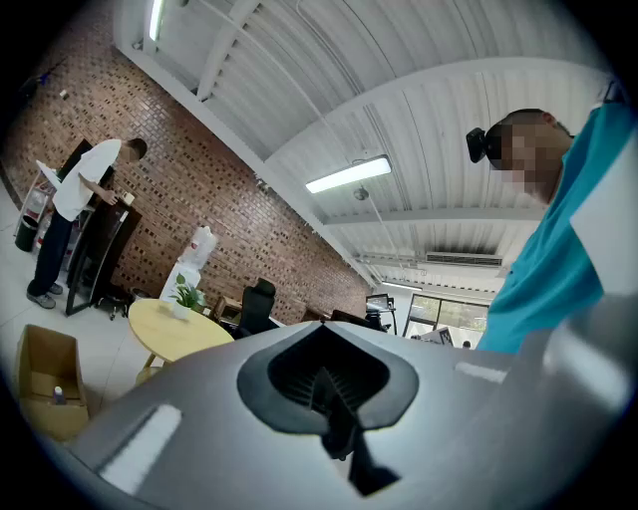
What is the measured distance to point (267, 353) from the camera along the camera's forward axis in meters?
0.070

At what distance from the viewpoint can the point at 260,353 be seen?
0.225 feet

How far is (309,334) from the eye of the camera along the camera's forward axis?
95 mm

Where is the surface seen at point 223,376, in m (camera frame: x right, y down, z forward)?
(-0.043, 0.053, 0.048)

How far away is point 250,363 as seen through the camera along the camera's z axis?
2.37 inches

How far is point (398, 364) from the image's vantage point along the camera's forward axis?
0.196 feet

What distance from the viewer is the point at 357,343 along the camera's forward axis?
0.274 feet

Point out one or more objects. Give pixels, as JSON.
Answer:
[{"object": "table", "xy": [178, 329]}, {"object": "bottle", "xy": [57, 395]}]

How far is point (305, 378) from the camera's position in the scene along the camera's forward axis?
86 mm

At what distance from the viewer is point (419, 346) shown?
68 mm

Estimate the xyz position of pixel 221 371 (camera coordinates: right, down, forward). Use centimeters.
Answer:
(-4.5, 5.2, 5.0)
